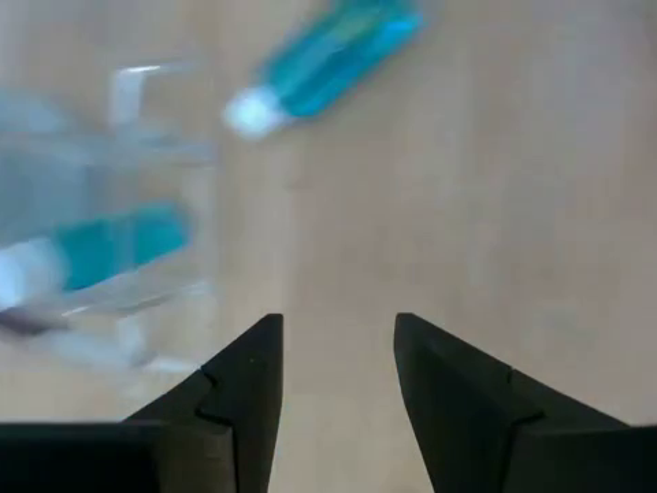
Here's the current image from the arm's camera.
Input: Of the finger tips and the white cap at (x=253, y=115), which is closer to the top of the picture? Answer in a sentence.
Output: The white cap at (x=253, y=115) is closer to the top edge than the finger tips.
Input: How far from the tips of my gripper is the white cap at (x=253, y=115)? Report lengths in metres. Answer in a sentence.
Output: The gap between the jaw tips and the white cap at (x=253, y=115) is about 0.128 m.
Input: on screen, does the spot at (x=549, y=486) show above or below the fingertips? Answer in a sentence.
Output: The spot at (x=549, y=486) appears below the fingertips in the shot.
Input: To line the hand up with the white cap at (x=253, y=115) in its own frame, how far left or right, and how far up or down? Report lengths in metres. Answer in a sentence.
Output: Aligning the claw with the white cap at (x=253, y=115) in the end effector's frame takes 0.030 m to the left and 0.044 m up.
